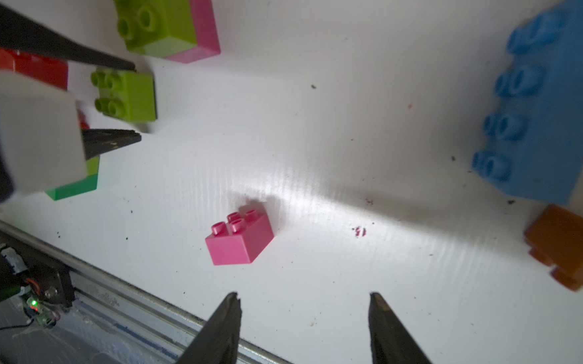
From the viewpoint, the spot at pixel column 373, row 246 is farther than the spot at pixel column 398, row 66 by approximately 29 millimetres.
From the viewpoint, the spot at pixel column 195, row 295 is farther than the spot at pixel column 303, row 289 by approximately 45 millimetres.
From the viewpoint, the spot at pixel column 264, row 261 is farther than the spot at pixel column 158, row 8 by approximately 61 millimetres.
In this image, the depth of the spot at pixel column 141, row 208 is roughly 207 millimetres.
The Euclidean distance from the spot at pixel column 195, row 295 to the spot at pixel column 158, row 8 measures 206 millimetres.
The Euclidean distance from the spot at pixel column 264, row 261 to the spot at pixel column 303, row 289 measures 36 millimetres.
